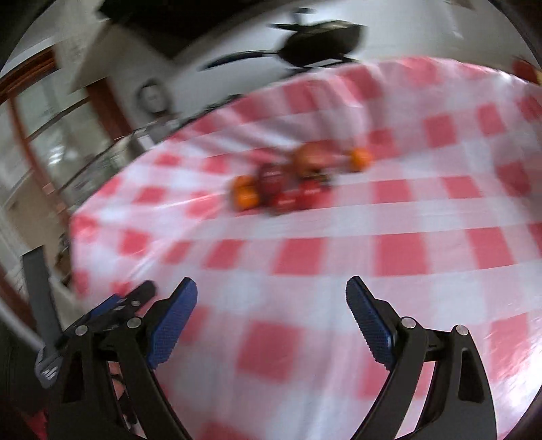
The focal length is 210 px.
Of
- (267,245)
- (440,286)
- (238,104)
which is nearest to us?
(440,286)

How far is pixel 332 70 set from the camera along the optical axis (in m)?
0.25

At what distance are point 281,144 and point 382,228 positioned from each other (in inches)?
9.66

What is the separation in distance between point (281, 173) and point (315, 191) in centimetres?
6.5

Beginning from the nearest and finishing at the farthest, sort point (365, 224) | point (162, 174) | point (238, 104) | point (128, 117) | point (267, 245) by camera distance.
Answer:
1. point (365, 224)
2. point (267, 245)
3. point (238, 104)
4. point (162, 174)
5. point (128, 117)

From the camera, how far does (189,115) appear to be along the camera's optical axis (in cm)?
103.6

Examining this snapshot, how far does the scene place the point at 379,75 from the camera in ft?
0.73

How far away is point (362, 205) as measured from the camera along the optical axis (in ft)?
0.84

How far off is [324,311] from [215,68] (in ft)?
3.62

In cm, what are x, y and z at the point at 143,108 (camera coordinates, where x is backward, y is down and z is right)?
(-106.0, -79.0, -88.4)

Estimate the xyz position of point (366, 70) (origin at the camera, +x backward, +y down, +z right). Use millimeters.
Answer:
(-227, -232, 140)

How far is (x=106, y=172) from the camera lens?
1.19 metres

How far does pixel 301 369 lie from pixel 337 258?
0.390ft

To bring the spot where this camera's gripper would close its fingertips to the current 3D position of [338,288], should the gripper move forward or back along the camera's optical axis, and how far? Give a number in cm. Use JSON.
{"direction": "forward", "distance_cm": 5.5}

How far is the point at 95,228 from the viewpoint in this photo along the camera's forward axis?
28.7 centimetres

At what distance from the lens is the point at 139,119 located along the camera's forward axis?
3.758ft

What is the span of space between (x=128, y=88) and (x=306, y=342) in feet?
5.49

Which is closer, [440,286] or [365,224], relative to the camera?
[440,286]

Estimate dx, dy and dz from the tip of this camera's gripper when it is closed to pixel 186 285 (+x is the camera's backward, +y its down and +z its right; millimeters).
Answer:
(33, -6, -45)

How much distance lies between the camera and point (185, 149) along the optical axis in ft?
1.46

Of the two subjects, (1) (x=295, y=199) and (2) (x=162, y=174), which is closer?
(1) (x=295, y=199)

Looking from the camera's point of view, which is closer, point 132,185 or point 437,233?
point 437,233

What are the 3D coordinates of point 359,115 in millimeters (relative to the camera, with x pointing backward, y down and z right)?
(-285, -176, 139)

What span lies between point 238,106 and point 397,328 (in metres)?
0.40

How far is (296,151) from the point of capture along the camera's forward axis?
12.68 inches

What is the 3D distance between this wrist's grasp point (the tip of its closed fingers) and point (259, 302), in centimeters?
9.1

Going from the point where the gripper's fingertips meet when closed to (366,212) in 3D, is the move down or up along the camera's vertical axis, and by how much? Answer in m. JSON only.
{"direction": "up", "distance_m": 0.052}
